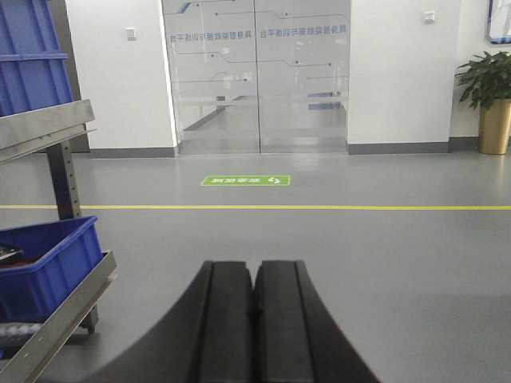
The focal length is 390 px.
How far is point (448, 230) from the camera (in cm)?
220.1
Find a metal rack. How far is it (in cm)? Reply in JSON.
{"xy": [29, 132], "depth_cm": 99.2}
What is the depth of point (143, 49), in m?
3.899
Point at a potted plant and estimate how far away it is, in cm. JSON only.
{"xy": [487, 79], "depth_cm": 343.5}
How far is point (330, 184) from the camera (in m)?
3.049
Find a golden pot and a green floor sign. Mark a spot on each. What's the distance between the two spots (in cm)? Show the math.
Golden pot: pixel (496, 119), depth ≈ 355.7 cm
Green floor sign: pixel (211, 179), depth ≈ 333.5 cm
Gap in the image plane ≈ 258.7 cm
Depth gap = 355.7 - 333.5 = 22.2 cm
Distance = √(gap in the image plane² + depth gap²) = √(258.7² + 22.2²) = 259.7 cm
